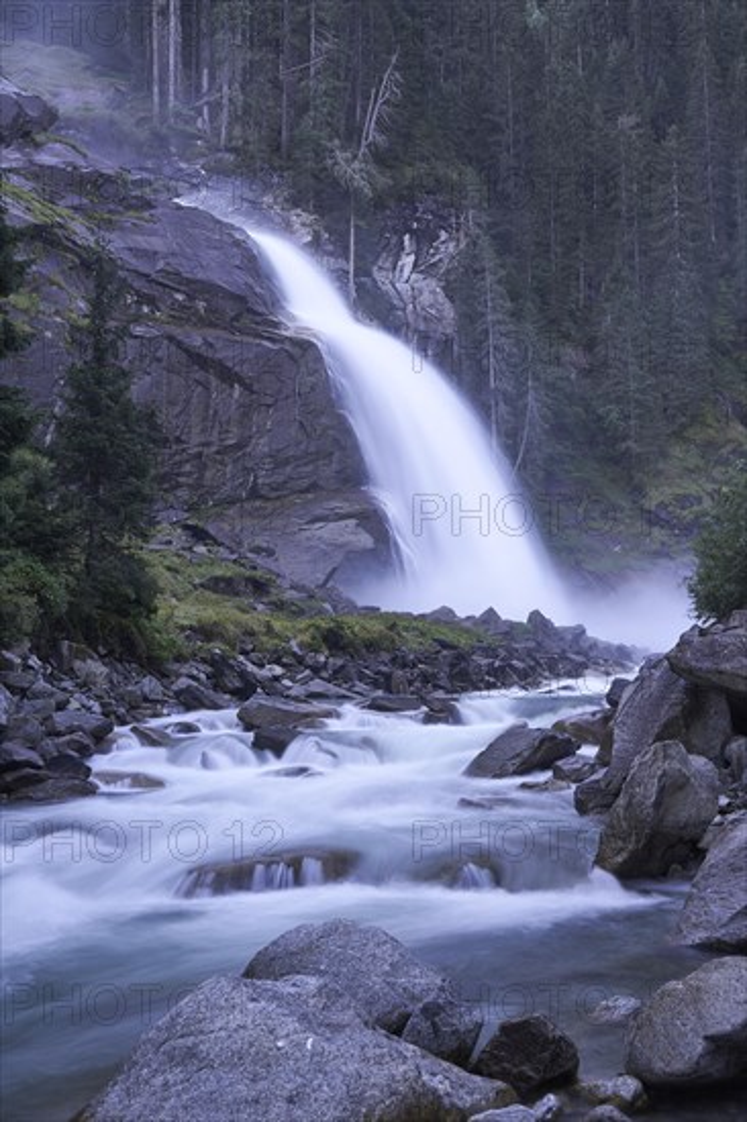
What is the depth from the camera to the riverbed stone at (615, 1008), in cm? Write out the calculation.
Edges: (592, 1010), (638, 1010)
Physical size across the line of sight ≈ 32.7 cm
Size in pixels = 638 - 592 = 46 px
Focal length ≈ 1000 px
Distance = focal length * physical size / size in pixels = 1000 * 32.7 / 46 = 710.9 cm
